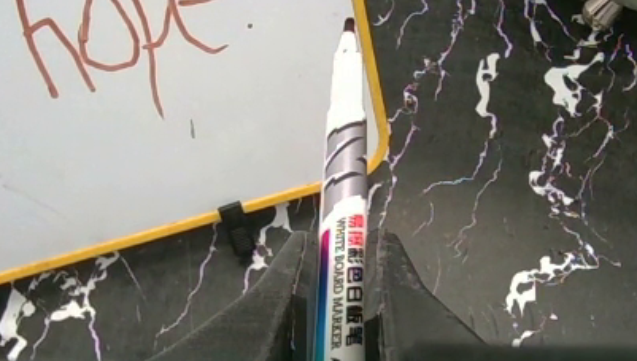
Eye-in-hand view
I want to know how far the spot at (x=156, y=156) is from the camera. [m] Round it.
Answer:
0.37 m.
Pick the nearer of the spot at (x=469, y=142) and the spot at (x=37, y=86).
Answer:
The spot at (x=37, y=86).
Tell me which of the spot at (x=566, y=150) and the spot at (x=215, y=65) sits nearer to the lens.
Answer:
The spot at (x=215, y=65).
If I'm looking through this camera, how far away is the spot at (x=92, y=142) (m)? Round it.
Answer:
0.36 m.
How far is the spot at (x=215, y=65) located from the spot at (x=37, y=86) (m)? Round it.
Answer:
0.09 m.
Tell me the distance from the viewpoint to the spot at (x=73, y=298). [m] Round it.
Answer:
0.41 m.
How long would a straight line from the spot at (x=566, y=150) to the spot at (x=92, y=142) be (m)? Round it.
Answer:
0.28 m.
